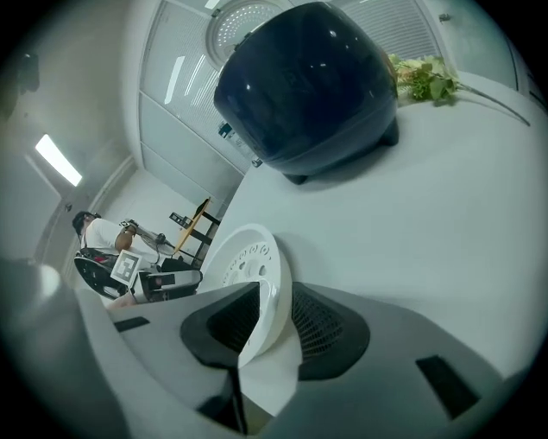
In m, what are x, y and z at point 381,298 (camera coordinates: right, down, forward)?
(0.091, 0.067, 0.082)

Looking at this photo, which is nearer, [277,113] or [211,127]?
[277,113]

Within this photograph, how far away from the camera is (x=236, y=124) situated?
16.1 centimetres

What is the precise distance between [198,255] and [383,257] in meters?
3.794

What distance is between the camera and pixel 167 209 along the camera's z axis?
262.9 centimetres

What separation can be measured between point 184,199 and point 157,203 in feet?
2.204

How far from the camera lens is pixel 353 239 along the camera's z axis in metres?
0.130

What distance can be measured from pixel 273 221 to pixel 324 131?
180mm

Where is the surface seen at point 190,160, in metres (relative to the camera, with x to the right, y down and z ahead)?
(-1.274, -0.900, 1.677)

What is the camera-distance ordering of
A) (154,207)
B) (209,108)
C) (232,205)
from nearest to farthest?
1. (232,205)
2. (209,108)
3. (154,207)

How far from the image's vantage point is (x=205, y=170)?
1.808m

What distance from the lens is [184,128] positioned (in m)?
1.193

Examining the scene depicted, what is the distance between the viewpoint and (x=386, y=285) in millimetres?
85

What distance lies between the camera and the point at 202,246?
3.205 meters

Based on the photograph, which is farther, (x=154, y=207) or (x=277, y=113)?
(x=154, y=207)

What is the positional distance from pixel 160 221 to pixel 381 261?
371.7 cm

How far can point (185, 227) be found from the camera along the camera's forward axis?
1.669 meters

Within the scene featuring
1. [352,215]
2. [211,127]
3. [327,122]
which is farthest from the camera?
[211,127]

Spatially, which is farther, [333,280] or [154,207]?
[154,207]

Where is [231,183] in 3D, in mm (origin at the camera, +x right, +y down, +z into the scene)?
(-656, -557, 1926)

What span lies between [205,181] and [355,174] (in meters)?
2.372

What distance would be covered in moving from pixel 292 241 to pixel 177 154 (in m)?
2.341

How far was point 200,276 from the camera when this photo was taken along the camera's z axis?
209mm
